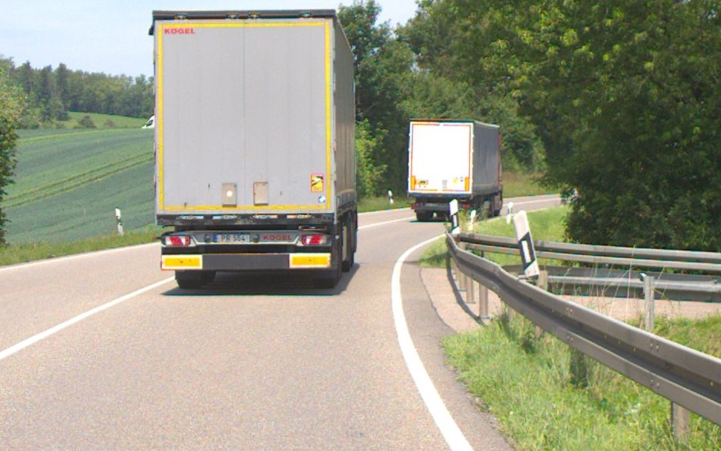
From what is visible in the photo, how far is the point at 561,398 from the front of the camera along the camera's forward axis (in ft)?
57.4

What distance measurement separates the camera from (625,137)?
49.3 metres

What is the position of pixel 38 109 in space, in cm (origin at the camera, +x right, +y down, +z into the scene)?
(-944, -339, 7703)

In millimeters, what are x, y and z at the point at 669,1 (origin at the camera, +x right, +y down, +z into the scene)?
(5392, -3902, 46516)

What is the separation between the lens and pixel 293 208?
36.1 meters

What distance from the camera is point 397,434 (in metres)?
16.6

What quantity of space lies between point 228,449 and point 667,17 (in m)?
33.4

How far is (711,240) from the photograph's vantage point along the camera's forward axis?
48379 millimetres

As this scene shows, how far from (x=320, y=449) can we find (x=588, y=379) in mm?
3262

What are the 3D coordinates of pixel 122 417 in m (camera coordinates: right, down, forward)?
(-1.59, 1.27, 17.57)

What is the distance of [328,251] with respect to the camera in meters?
36.3

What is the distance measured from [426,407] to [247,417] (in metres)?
1.55

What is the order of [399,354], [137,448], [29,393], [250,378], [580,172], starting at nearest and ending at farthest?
[137,448], [29,393], [250,378], [399,354], [580,172]

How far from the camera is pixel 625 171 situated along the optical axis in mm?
50172

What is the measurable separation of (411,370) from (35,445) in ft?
23.6

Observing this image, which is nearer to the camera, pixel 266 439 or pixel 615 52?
pixel 266 439

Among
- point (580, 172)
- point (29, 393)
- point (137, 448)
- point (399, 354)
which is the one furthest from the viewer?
point (580, 172)

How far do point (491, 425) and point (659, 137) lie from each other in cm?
3214

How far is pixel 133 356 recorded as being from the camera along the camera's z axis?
23.8 m

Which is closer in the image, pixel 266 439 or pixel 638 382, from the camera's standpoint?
pixel 266 439

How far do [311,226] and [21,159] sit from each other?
125ft

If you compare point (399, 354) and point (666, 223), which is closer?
point (399, 354)

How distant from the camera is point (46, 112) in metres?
77.3
